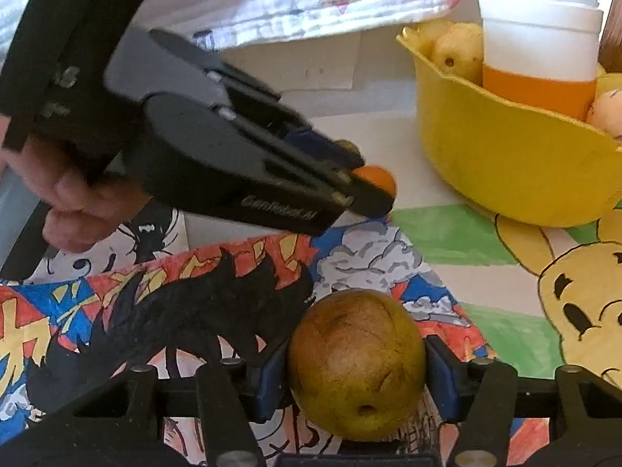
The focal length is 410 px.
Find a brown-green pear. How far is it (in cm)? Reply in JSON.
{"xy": [357, 364], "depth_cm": 11.5}
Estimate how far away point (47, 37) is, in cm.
7.2
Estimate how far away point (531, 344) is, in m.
0.190
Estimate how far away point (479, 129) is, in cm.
21.6
